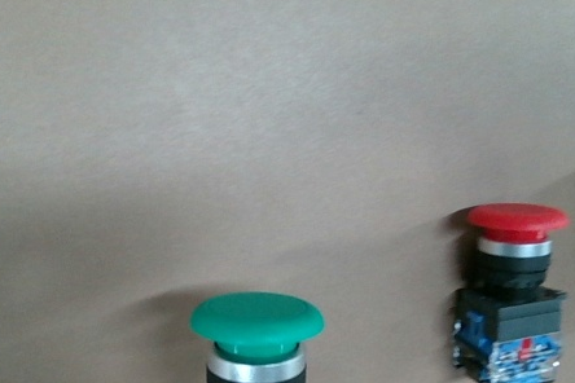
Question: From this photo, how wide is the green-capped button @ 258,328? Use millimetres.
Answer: 36 mm

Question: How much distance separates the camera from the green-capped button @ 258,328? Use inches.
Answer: 5.2 in

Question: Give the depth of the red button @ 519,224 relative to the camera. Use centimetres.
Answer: 19.1 cm

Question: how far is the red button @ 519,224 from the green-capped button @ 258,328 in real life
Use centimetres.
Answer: 11.7 cm

